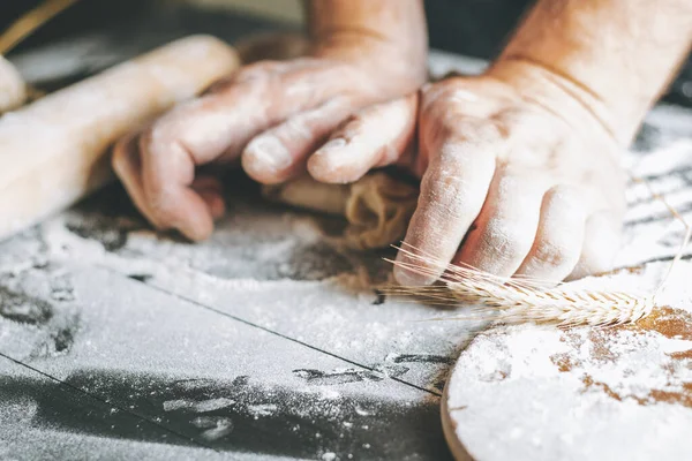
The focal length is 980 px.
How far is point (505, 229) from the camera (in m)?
0.492
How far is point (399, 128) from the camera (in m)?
0.549
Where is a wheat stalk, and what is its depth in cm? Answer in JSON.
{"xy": [531, 291], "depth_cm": 49.0}
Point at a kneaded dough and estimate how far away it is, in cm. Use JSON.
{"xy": [358, 205], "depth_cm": 57.9}
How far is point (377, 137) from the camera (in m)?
0.536
